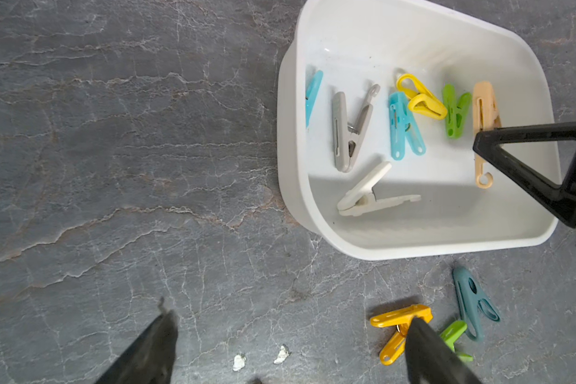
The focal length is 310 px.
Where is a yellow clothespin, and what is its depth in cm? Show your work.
Position in the image: (425, 104)
Opposite edges: (398, 79), (440, 119)
Size in pixels = sqrt((440 - 398)**2 + (119 - 79)**2) = 58 px
Physical size ~ 5.2 cm
Depth = focal length * physical size / size in pixels = 310 * 5.2 / 58 = 27.8 cm
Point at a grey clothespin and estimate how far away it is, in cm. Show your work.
Position in the image: (349, 134)
Opposite edges: (333, 119), (366, 130)
Size in pixels = sqrt((366 - 333)**2 + (130 - 119)**2) = 35 px
Physical size ~ 2.8 cm
Depth = focal length * physical size / size in pixels = 310 * 2.8 / 35 = 24.8 cm
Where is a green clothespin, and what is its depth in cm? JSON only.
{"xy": [459, 107], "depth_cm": 30.5}
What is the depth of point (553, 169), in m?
0.257
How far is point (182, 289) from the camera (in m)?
0.190
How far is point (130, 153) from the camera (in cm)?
18.9
